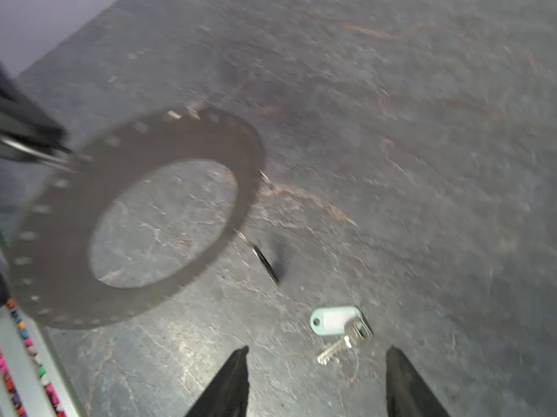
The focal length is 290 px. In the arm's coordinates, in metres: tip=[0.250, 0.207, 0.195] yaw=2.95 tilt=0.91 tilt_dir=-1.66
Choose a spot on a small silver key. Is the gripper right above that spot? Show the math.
Small silver key: pixel (358, 334)
Going straight down, the gripper lands at: (341, 351)
Gap right in the picture ~ 0.016 m
Gap up in the picture ~ 0.012 m
Picture right, in the arm's axes = (cos(yaw), sin(yaw)) = (cos(2.95), sin(2.95)) = (-0.982, 0.190)
Picture up, in the arm's axes = (-sin(yaw), cos(yaw)) = (-0.190, -0.982)
Move = gap right * picture right + gap up * picture up = 0.016 * (-0.982, 0.190) + 0.012 * (-0.190, -0.982) = (-0.018, -0.009) m
Target = tip + move = (0.250, 0.207) + (-0.018, -0.009) = (0.232, 0.198) m
Length of the move = sqrt((-0.018)**2 + (-0.009)**2) = 0.02012 m
Lined up (within 0.02 m)? 0.02012 >= 0.02, so no
